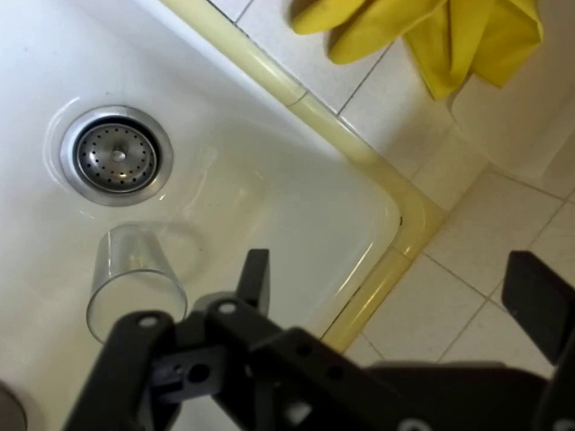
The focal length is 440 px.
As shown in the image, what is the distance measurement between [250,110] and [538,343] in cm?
34.3

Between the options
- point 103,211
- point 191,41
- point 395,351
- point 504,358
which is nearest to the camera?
point 191,41

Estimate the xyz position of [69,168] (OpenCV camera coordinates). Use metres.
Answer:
(-0.232, -0.050, 0.479)

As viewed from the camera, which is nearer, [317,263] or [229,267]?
[317,263]

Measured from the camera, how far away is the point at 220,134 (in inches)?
20.57

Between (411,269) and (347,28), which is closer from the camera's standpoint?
(347,28)

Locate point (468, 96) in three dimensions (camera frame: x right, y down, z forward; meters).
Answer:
(0.165, -0.109, 0.397)

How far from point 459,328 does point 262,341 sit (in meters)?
0.361

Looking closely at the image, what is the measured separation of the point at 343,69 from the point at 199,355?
0.966 ft

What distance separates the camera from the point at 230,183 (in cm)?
55.7

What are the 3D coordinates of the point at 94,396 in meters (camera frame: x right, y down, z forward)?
(-0.037, 0.035, 0.085)

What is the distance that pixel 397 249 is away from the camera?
49.2cm

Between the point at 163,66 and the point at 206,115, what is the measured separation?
0.246 feet

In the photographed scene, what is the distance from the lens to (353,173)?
0.437 metres

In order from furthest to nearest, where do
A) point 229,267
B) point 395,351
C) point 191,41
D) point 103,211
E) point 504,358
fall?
point 229,267
point 103,211
point 395,351
point 504,358
point 191,41

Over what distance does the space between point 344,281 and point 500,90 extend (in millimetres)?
259

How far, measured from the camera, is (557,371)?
8.3 cm

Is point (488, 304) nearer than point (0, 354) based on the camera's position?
Yes

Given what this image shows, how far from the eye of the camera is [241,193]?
0.567m

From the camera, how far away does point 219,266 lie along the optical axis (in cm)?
59.4

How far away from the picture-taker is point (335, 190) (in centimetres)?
50.7

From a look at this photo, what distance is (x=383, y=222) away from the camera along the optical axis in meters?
0.486
